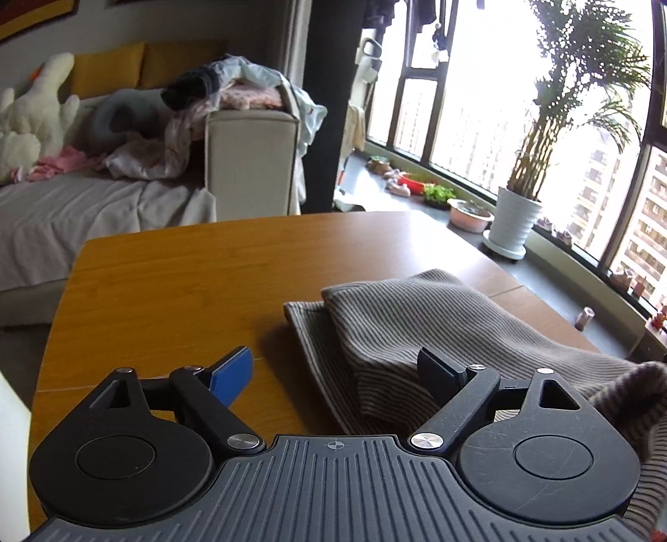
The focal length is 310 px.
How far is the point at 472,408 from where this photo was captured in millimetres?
69

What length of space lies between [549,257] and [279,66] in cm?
193.0

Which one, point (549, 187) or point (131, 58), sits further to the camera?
point (549, 187)

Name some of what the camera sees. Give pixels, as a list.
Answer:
- striped sweater (450, 329)

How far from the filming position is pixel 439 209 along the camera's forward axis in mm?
2372

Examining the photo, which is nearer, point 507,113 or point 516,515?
point 516,515

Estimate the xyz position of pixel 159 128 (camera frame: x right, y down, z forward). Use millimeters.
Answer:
(-689, -583, 996)

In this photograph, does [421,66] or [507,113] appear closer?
[507,113]

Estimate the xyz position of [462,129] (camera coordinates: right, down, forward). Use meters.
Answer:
(1.164, -1.327, 2.429)

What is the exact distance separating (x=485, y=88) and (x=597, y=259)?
163.4 cm

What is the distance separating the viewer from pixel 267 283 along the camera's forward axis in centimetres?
32.5

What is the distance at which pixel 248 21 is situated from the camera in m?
1.103

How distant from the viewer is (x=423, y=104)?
279.9cm

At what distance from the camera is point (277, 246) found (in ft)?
1.294

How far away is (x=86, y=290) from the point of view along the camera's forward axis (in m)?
0.263

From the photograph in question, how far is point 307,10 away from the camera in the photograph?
0.871m

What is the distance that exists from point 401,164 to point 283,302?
3.155 metres

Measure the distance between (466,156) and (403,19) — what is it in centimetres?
180.9
